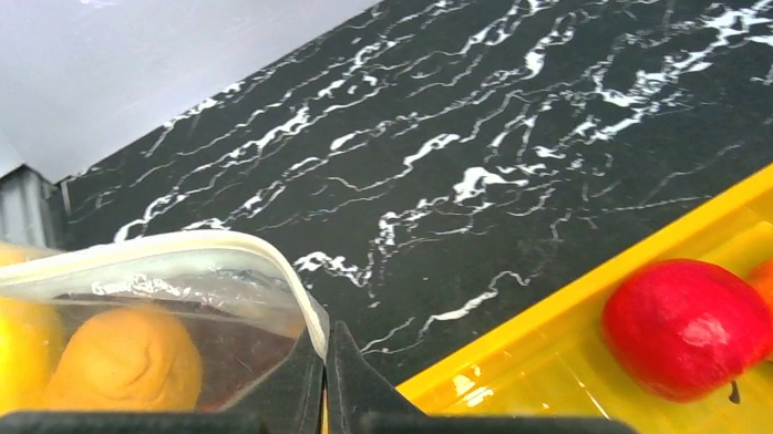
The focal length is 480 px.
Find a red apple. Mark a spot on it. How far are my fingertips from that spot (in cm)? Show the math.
Where the fingertips would meet: pixel (306, 327), depth ≈ 14.9 cm
Red apple: pixel (686, 327), depth ≈ 24.3 cm
Forward = object depth - fingertip depth = 24.3 - 14.9 = 9.4 cm
Right of the fingertips ≈ 18.9 cm
Down from the fingertips ≈ 1.1 cm
Straight-line distance = sqrt(forward^2 + right^2 + down^2) = sqrt(9.4^2 + 18.9^2 + 1.1^2) = 21.1 cm
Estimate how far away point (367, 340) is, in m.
0.362
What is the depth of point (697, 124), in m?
0.369
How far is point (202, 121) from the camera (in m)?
0.513
